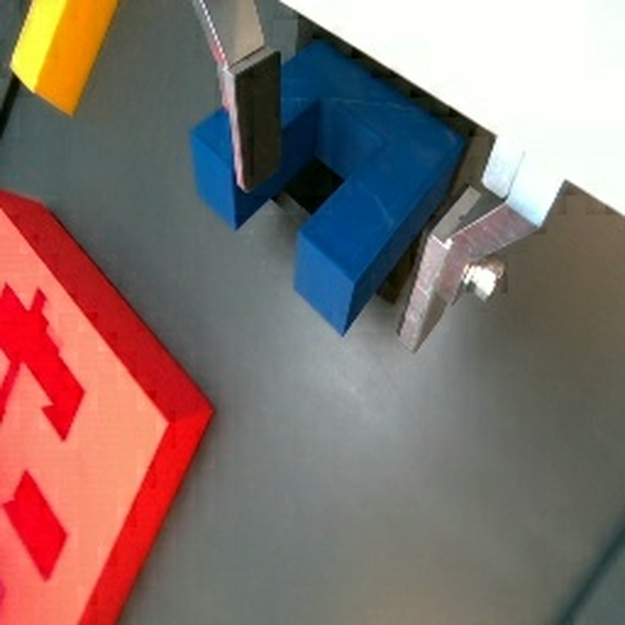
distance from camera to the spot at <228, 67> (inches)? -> 5.6 in.
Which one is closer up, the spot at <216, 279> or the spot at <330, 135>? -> The spot at <330, 135>.
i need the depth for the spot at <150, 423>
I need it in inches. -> 9.3 in.
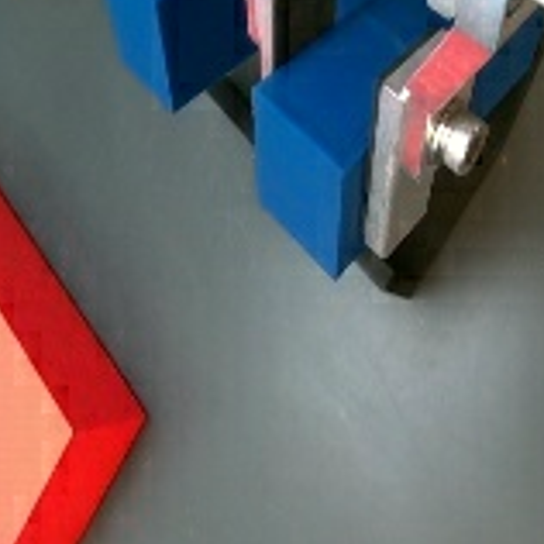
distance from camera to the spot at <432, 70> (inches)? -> 4.3 in.
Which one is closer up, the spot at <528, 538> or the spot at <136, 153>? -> The spot at <528, 538>.
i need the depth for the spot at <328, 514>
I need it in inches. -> 9.4 in.
